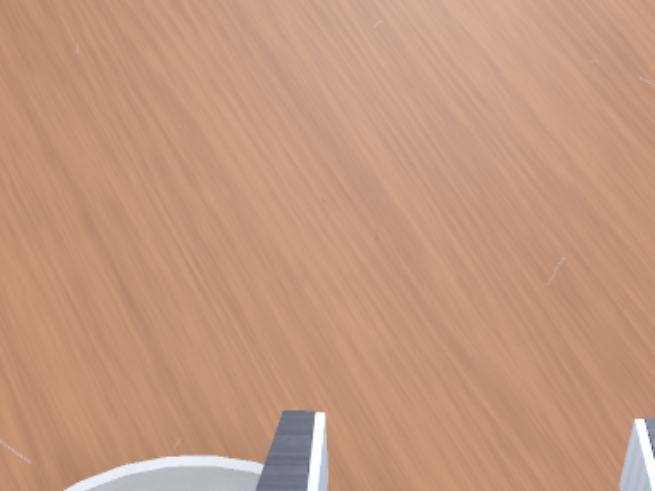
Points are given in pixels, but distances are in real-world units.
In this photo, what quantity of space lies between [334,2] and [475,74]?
0.227ft

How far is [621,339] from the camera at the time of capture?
0.347 metres

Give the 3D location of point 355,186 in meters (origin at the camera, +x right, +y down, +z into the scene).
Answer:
(0.011, -0.023, 0.372)

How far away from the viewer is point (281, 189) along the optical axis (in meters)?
0.370

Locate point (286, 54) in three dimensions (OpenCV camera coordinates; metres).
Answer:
(-0.017, -0.080, 0.399)

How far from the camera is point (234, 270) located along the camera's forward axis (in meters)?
0.354

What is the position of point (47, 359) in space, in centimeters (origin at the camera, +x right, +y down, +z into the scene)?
(-9.6, 3.9, 33.7)

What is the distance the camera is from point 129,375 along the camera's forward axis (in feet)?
1.101

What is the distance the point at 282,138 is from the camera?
0.380 metres

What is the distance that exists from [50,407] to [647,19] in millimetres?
293

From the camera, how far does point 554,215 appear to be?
0.369 meters

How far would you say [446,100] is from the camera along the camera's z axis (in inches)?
15.40

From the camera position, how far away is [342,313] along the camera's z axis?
34.8 centimetres

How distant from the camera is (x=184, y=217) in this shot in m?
0.363
